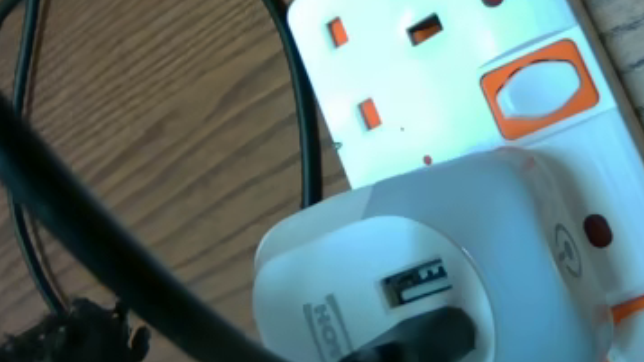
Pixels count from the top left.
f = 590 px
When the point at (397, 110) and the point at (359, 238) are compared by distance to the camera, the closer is the point at (359, 238).
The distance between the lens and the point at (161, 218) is 23 cm.
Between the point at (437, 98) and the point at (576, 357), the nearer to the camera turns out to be the point at (576, 357).
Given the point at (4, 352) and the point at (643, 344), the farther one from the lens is the point at (643, 344).
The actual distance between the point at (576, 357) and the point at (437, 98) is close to 6 cm.
